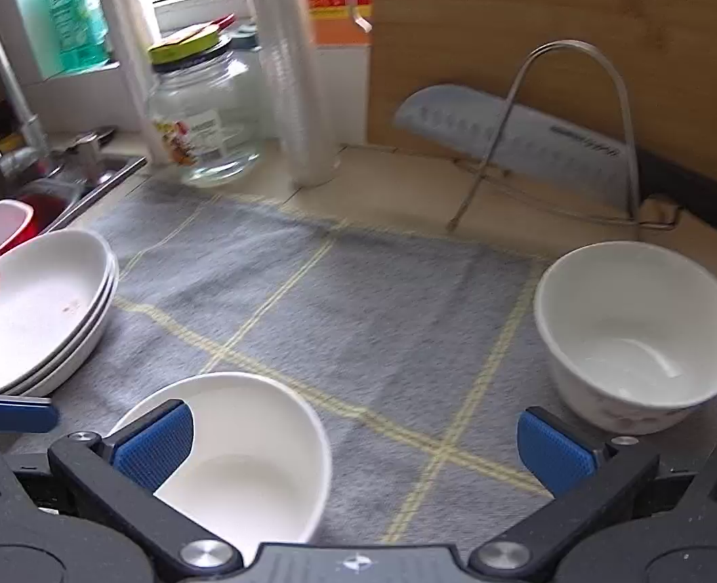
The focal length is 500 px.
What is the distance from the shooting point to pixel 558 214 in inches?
14.51

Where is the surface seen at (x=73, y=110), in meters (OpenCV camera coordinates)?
(-0.479, -0.304, 0.712)

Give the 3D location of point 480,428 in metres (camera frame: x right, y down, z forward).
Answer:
(0.063, 0.070, 0.248)

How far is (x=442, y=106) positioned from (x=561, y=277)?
0.153 metres

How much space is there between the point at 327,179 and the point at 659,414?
1.145 ft

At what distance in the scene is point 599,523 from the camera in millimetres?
64

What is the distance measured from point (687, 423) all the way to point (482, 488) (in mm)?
120

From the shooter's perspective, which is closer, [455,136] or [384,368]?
[384,368]

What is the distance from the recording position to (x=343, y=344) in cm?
30.3

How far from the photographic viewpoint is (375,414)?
0.861 ft

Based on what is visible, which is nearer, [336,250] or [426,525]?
[426,525]

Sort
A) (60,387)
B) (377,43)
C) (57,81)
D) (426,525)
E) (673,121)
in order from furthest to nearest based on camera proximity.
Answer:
(57,81), (377,43), (60,387), (673,121), (426,525)

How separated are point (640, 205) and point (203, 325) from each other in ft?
0.992

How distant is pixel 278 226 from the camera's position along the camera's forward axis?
40.2 cm

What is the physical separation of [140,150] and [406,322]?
0.482 m

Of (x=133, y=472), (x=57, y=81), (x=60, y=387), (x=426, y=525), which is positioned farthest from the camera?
(x=57, y=81)

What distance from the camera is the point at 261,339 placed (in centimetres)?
31.8

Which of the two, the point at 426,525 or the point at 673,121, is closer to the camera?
the point at 426,525

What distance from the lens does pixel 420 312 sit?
316 millimetres

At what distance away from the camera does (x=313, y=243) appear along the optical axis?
38.3 centimetres

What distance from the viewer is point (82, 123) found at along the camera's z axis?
2.370ft

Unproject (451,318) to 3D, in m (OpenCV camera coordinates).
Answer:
(0.057, 0.016, 0.307)

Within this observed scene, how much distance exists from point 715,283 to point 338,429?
218mm
